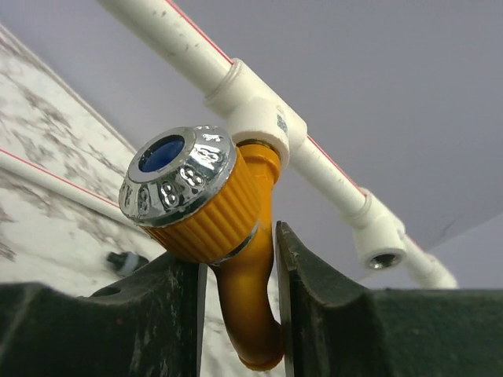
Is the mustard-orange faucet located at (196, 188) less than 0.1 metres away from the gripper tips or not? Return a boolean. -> true
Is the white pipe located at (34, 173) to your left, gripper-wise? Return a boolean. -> true
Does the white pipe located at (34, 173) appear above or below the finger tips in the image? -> above
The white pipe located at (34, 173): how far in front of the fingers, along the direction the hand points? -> approximately 23.0 centimetres
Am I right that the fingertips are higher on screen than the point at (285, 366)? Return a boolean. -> true
